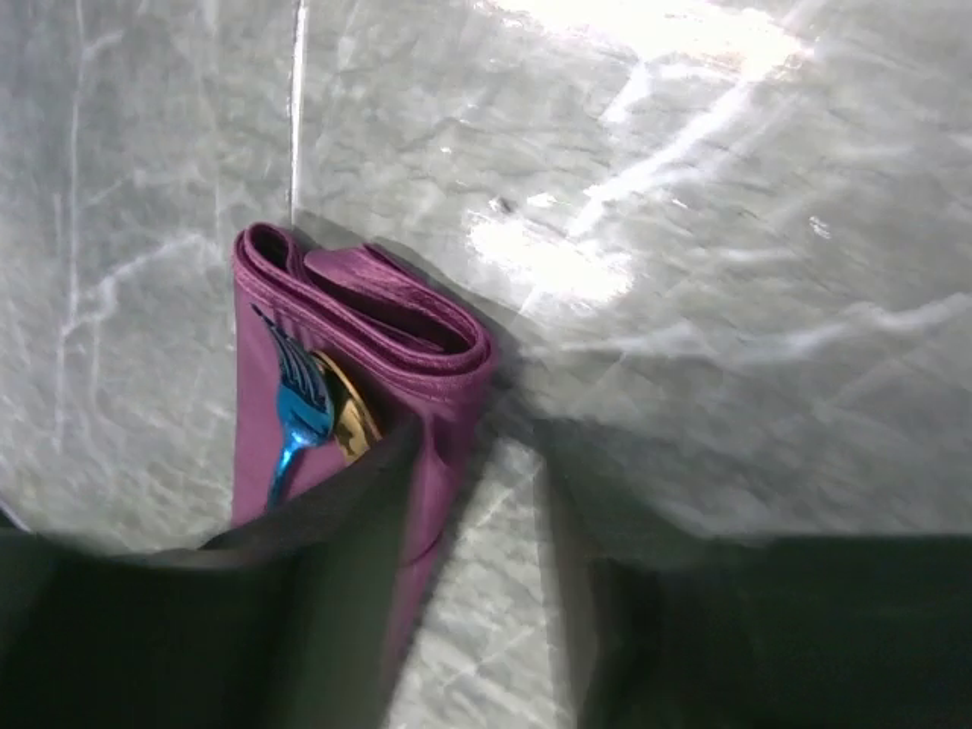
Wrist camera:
1. On which side, left or right, of the fingers is the purple napkin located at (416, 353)?
left
2. Checking alignment with the fork: does the arm go left or right?
left
3. Tell me how much farther the gripper must advance to line up with the purple napkin.
about 0.012 m
